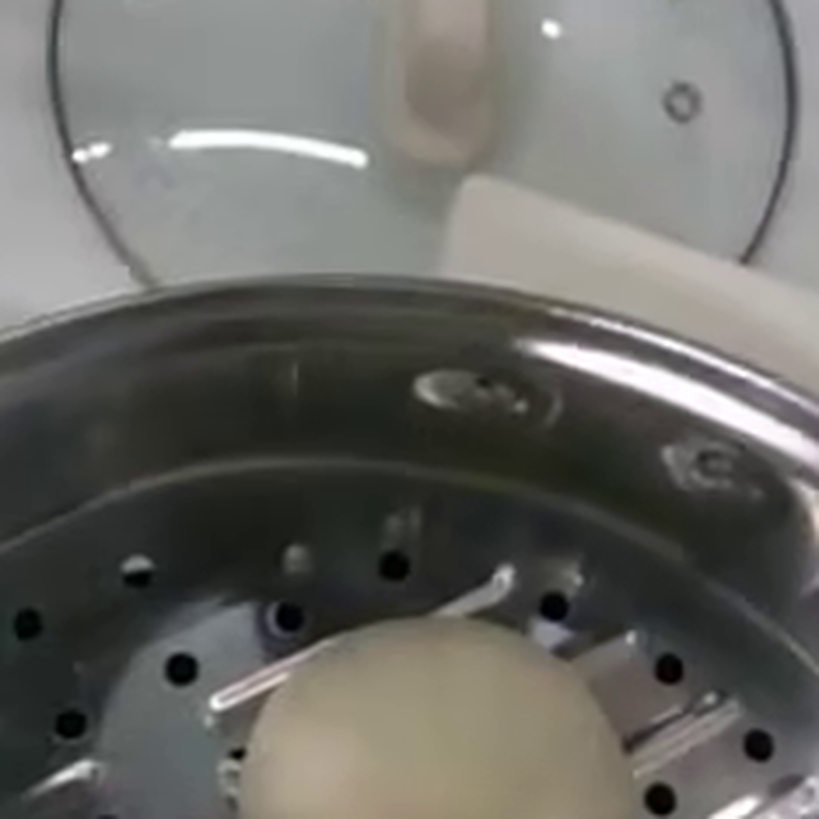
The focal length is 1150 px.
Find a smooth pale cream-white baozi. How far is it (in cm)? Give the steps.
Pixel: (435, 789)
Endpoints: (239, 789), (635, 789)
Apparent span = 635 - 239 = 396 px
Actual span ≈ 8.3 cm
Distance from the camera = focal length · actual span / apparent span = 1150 · 8.3 / 396 = 24.1 cm
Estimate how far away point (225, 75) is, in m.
0.435
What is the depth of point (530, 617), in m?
0.247
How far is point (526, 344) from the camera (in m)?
0.200
